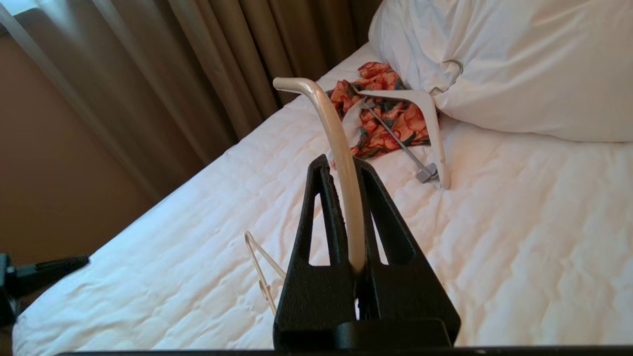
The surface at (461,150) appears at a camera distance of 75.9cm.
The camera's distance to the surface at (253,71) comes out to 163.8cm.
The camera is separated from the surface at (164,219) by 86.9cm.
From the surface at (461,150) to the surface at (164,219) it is 79.4cm.
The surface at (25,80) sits 116.2cm from the camera.
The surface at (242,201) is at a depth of 84.5cm.
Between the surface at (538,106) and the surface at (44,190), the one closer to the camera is the surface at (538,106).
